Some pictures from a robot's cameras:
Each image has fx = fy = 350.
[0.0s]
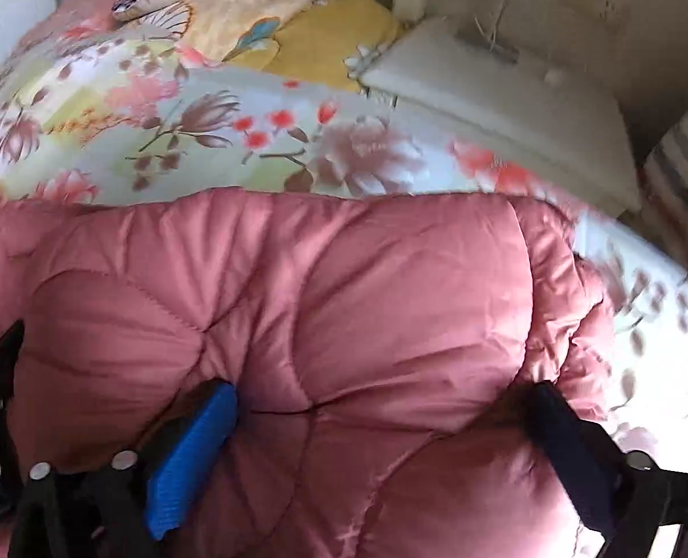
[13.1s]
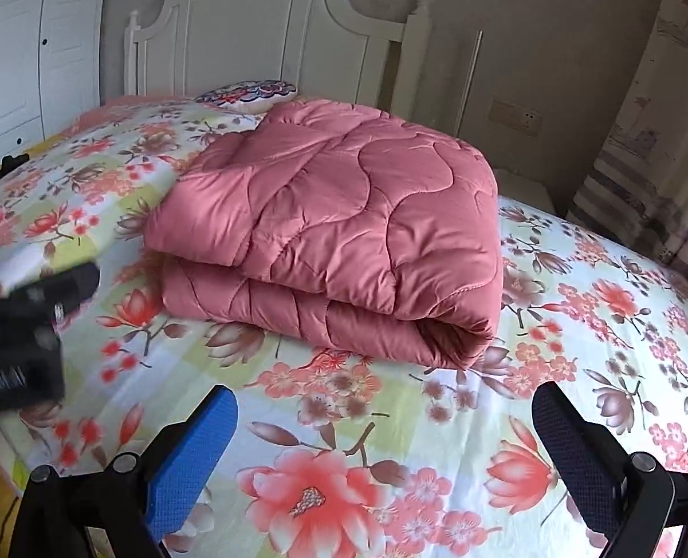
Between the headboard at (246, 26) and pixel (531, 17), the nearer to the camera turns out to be pixel (531, 17).
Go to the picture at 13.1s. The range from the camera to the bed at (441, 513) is 6.3 inches.
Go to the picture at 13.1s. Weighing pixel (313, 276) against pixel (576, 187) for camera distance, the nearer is pixel (313, 276).
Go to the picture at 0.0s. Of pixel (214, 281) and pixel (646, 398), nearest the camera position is pixel (214, 281).
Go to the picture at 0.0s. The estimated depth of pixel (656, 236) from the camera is 16.3 inches.
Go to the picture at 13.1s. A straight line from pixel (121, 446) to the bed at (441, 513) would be 7.6 inches long.
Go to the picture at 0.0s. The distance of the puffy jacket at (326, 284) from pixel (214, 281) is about 1.4 inches.
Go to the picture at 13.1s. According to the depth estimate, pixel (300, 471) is 7.0 inches from the camera.
